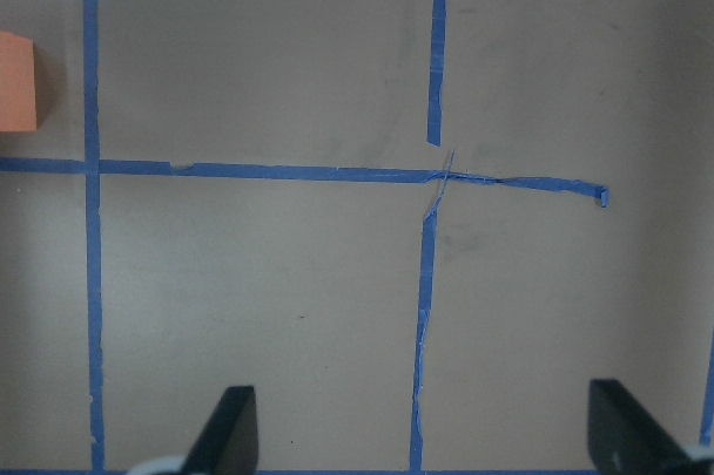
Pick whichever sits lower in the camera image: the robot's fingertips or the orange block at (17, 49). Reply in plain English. In the camera image, the robot's fingertips appear lower than the orange block at (17, 49).
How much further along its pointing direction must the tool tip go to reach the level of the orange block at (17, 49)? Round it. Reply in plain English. The orange block at (17, 49) lies ahead of the gripper tips, along the gripper axis, by 0.21 m.
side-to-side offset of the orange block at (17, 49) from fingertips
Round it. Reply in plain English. The lateral shift required before the jaws line up with the orange block at (17, 49) is 0.25 m left.
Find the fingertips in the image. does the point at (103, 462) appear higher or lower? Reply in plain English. The point at (103, 462) is lower in the image.
